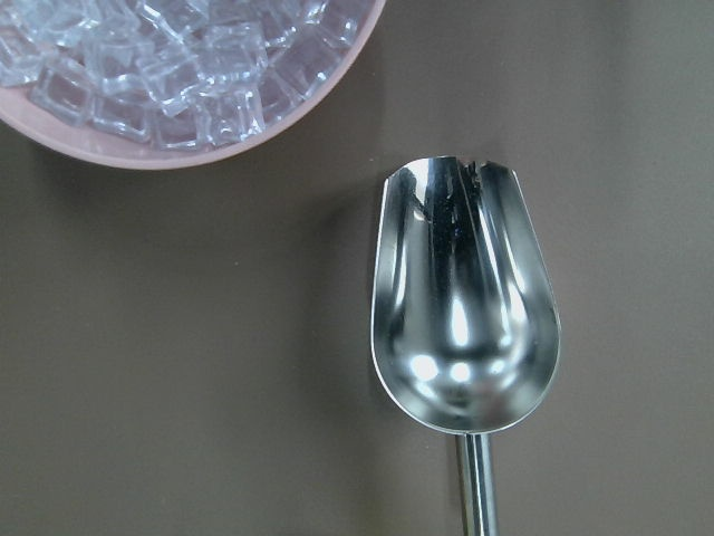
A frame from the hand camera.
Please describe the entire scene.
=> A shiny metal scoop lies on a plain brownish-grey surface with its handle extending past the bottom edge of the view. In the upper left corner, a pale pink round container holds many clear, ice-like cubes.
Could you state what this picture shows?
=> The picture shows a shiny metal scoop on a brownish-grey surface near a pink container of clear, ice-like pieces.
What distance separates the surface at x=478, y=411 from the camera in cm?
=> 27.3 centimetres
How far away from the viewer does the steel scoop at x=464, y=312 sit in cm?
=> 28.2 centimetres
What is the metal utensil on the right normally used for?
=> Scooping ice or dry goods.
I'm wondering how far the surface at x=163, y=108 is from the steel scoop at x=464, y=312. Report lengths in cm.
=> 18.1 centimetres
